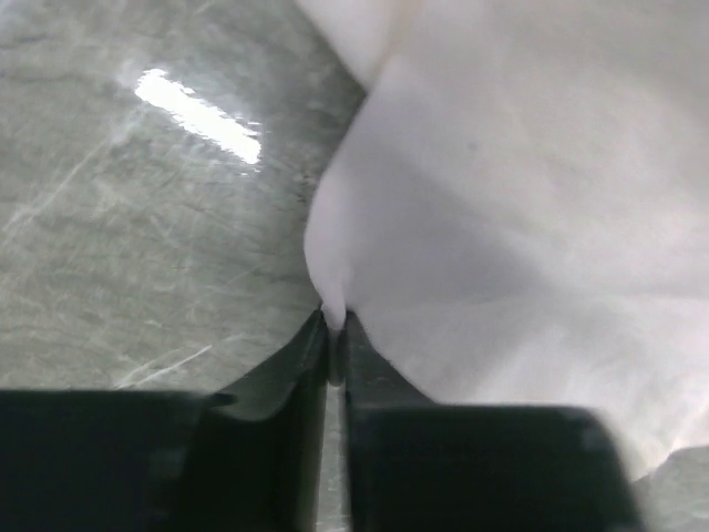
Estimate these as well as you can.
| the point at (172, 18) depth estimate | 105 millimetres |
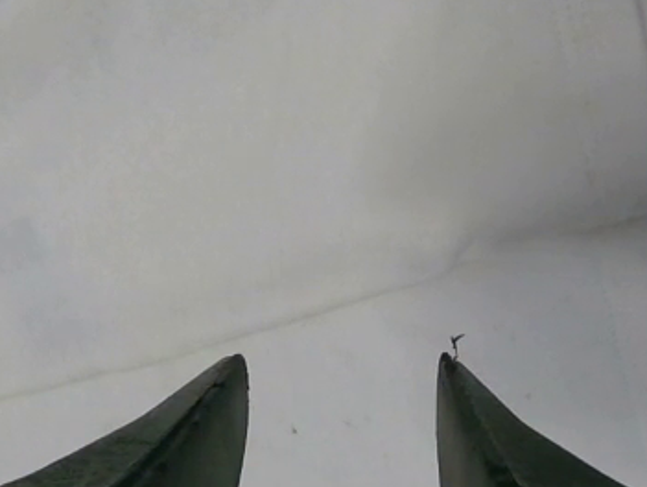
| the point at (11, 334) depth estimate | 255 millimetres |
